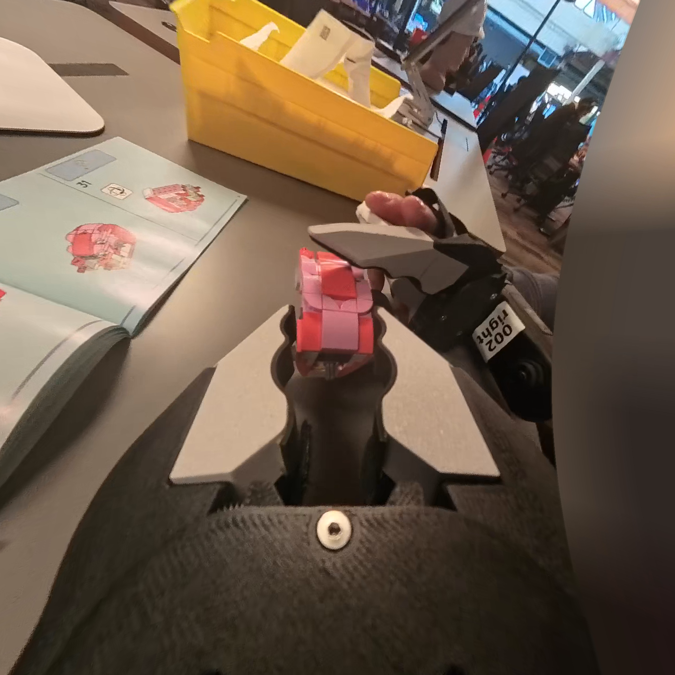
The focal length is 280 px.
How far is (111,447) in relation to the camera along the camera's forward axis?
132 millimetres

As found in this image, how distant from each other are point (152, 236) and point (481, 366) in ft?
1.001

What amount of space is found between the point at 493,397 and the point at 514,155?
5.229 m

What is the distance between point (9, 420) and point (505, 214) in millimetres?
4159

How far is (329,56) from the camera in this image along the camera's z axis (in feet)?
1.150

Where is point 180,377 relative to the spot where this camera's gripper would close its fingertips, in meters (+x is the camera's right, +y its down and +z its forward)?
(-0.091, 0.038, 0.011)

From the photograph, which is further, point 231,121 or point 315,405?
point 231,121

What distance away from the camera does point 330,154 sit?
13.26 inches

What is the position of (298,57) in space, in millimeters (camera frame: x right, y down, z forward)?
(-47, -335, 340)

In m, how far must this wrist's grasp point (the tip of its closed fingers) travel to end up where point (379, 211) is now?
0.074

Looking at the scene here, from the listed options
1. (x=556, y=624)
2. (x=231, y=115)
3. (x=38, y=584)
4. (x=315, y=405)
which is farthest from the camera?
(x=231, y=115)

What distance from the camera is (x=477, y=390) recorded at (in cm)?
8.6

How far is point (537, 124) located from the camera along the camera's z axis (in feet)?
12.404

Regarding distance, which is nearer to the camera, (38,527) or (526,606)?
(526,606)

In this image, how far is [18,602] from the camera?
0.097 meters

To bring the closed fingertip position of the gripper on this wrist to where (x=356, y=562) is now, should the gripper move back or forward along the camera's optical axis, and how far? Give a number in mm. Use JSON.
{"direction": "back", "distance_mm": 106}

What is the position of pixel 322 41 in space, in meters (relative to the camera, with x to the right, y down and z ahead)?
(-0.017, -0.343, 0.328)

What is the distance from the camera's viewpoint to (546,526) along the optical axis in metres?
0.055

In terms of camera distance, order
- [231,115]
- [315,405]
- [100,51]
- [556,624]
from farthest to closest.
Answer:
[100,51], [231,115], [315,405], [556,624]

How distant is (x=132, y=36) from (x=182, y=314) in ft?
1.752

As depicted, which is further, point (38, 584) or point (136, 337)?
point (136, 337)

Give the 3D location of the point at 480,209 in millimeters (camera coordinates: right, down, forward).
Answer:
(309, -277, 614)

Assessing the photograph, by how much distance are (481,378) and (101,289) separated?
0.296 metres

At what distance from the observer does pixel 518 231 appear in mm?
3208

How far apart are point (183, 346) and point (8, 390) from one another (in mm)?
75

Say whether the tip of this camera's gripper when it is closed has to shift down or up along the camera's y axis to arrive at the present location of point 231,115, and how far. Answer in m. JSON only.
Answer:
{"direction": "up", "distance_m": 0.219}

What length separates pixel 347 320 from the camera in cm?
12.3
